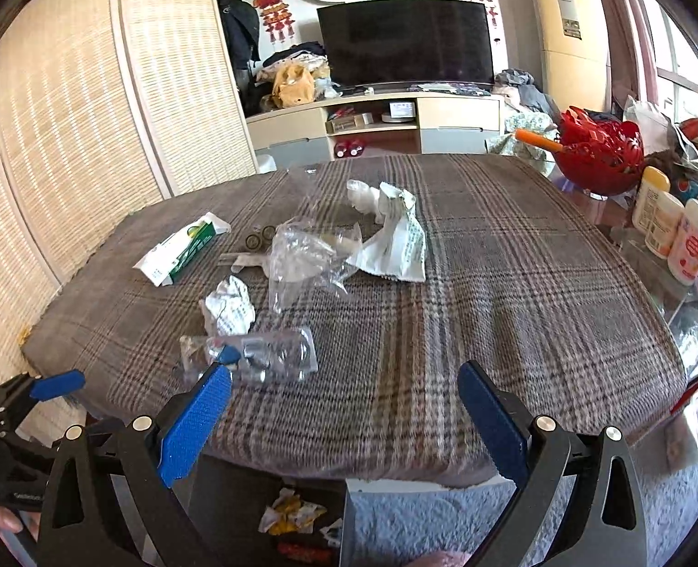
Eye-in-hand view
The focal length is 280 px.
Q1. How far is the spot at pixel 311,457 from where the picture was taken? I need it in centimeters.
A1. 14.1 centimeters

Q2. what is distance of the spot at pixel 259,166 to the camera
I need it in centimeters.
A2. 121.5 centimeters

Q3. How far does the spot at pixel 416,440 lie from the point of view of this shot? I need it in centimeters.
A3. 13.7 centimeters

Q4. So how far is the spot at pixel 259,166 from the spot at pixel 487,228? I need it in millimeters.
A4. 1204 millimeters

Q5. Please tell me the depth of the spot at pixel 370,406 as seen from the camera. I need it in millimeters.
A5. 159 millimeters

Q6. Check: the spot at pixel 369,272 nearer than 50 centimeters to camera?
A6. yes

